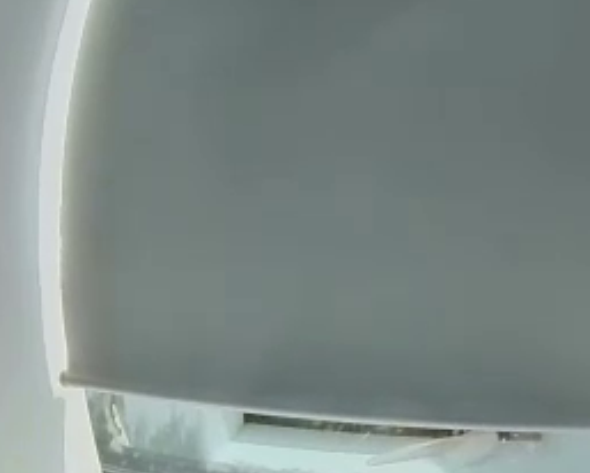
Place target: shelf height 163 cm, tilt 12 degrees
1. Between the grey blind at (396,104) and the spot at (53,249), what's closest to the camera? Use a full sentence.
Of the grey blind at (396,104) and the spot at (53,249), nearest the camera position is the grey blind at (396,104).
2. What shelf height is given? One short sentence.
The shelf height given is 163 cm.
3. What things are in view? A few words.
Grey roller blind, window, pale wall
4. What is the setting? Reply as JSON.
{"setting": "indoors, at a window"}
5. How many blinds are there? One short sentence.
There is one blind.
